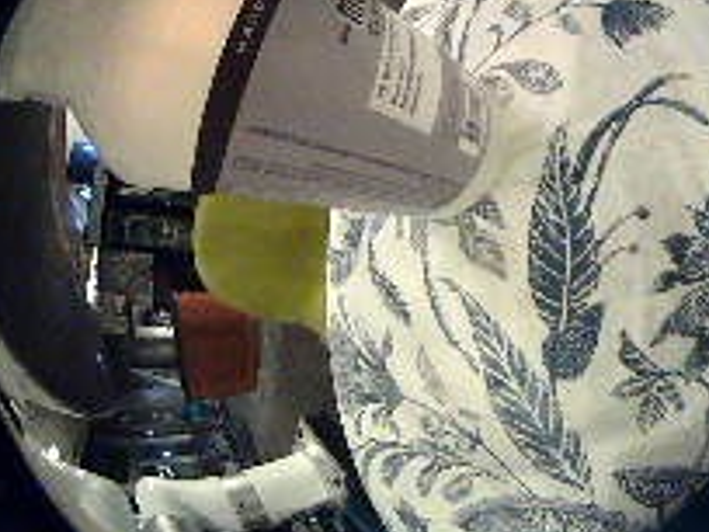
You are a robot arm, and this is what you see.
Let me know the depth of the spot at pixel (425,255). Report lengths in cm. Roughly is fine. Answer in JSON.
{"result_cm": 14}
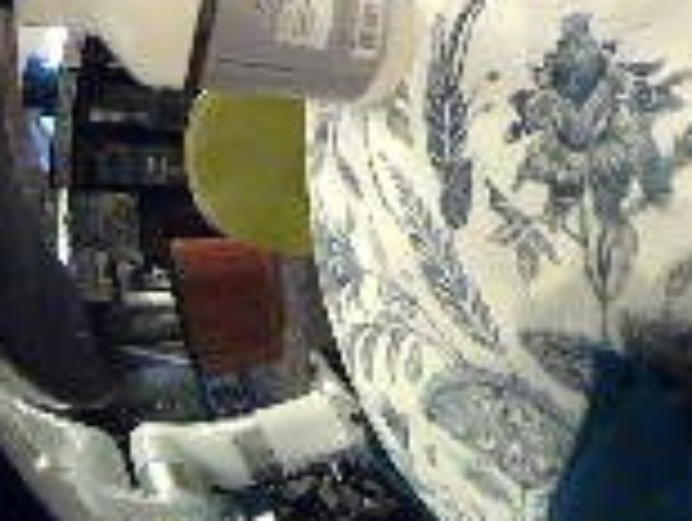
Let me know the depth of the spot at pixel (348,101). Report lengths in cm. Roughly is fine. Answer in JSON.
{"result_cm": 19}
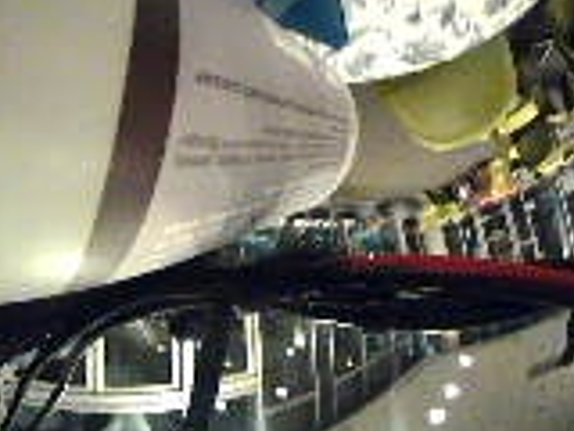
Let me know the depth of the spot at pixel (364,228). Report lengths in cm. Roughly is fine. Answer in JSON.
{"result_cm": 310}
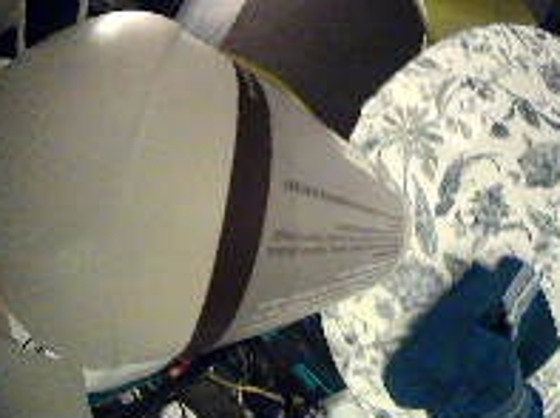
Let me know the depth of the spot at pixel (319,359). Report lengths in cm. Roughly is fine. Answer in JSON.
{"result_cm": 41}
